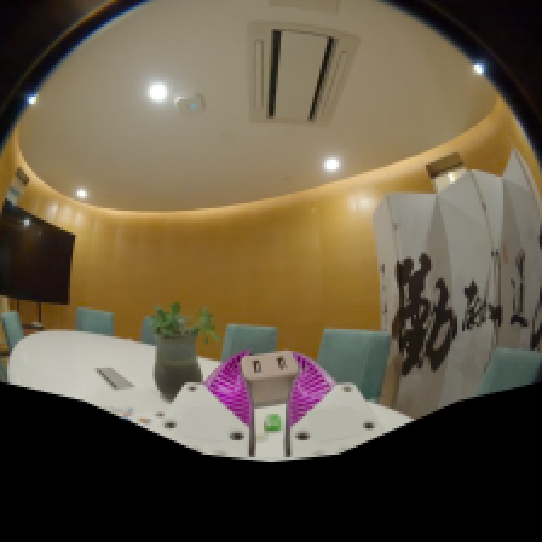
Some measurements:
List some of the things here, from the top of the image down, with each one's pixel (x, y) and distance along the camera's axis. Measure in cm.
white smoke detector: [192, 105]; 122.0 cm
green potted plant: [177, 332]; 67.4 cm
teal chair: [146, 332]; 173.1 cm
teal chair: [238, 337]; 168.0 cm
teal chair: [356, 356]; 108.0 cm
gray plant pot: [175, 359]; 64.5 cm
small green object: [274, 422]; 52.4 cm

